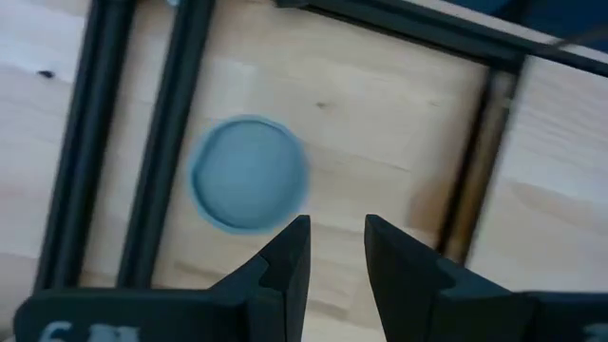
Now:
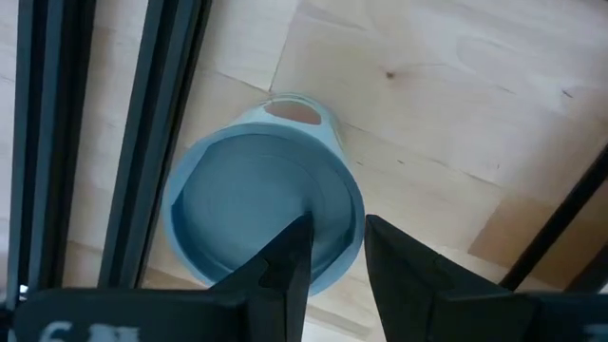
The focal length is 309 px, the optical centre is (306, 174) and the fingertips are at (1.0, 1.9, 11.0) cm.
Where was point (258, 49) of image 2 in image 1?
[231, 98]
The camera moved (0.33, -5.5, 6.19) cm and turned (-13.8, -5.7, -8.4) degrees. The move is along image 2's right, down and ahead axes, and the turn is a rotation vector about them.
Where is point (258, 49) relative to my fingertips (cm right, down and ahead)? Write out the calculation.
Match in image 1: (231, 98)
Lens distortion: small
With the camera's turn undone = (231, 98) rotated by (13.8, 5.7, 8.4) degrees = (276, 6)
Parallax in y = 6 - 49 = -43 px
Pixels from centre = 6 - 174 = -168 px
Depth = (focal length * move down - pixels from centre * move ahead) / parallax = (309 * (-5.5) - (-168) * 6.19) / (-43) = (-1699.5 - (-1039.92)) / (-43) = -659.58 / (-43) = 15.3 cm
Right of the camera = (x - centre x) * depth / focal length = (258 - 306) * 15.3 / 309 = -2.4 cm
Down from the camera = (y - centre y) * depth / focal length = (49 - 174) * 15.3 / 309 = -6.2 cm
Offset = (right, down, depth) - fingertips = (-2.4, -6.2, 15.3) - (1.0, 1.9, 11.0) = (-3.4, -8.1, 4.3) cm
Between the fingers? no
